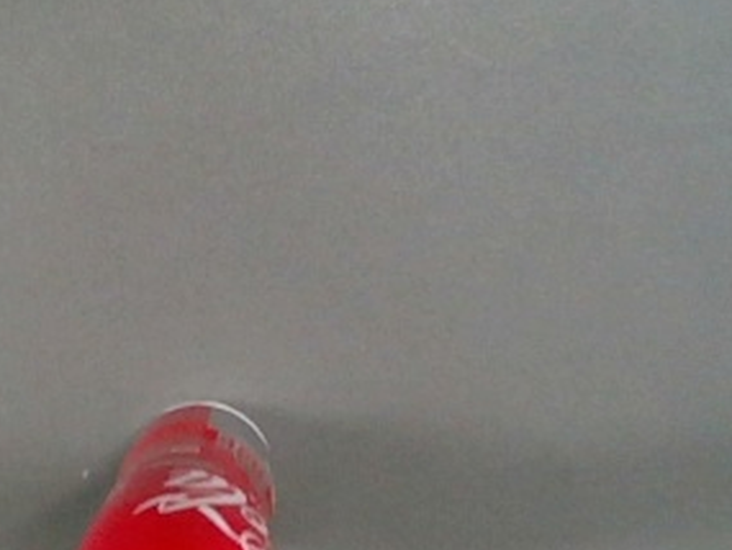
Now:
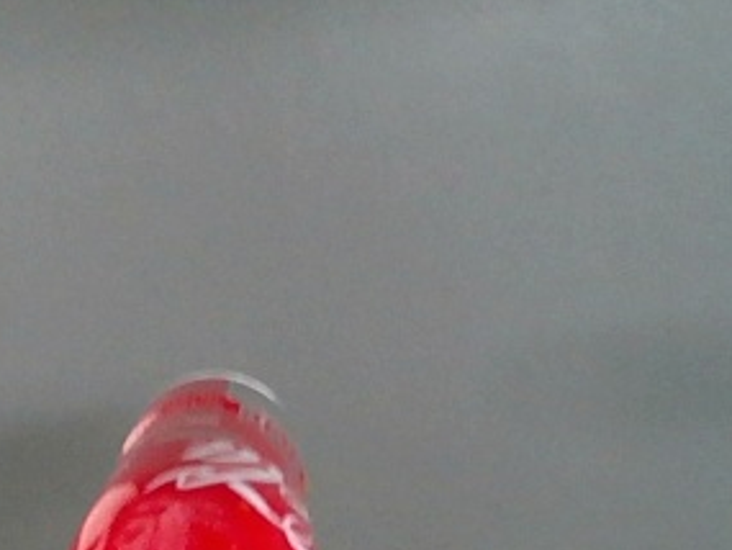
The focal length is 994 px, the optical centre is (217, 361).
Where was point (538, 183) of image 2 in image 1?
[552, 139]
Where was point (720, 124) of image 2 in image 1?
out of view
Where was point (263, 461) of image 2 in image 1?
moved
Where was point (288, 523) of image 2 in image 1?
moved
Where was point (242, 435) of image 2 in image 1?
moved
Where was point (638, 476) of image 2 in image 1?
out of view
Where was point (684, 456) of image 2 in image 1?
out of view
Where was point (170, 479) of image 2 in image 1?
moved
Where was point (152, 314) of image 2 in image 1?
out of view
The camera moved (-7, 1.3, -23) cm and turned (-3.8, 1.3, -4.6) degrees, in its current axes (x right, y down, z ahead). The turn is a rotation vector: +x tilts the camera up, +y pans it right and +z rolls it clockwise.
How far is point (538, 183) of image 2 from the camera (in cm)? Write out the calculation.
In image 1: (552, 139)
Lens distortion: small
Without the rotation = (552, 139) rotated by (3.8, -1.3, 4.6) degrees = (552, 98)
Shift in y = 98 - 183 = -85 px
Pixels from centre = 98 - 361 = -263 px
Depth = (focal length · move down - pixels from centre · move ahead) / shift = (994 · 1.3 - (-263) · (-23)) / (-85) = (1292.2 - 6049) / (-85) = -4756.8 / (-85) = 56.0 cm
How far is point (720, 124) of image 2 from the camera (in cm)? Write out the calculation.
In image 1: out of view, so can't triangulate
Estimated depth ≈ 54.4 cm
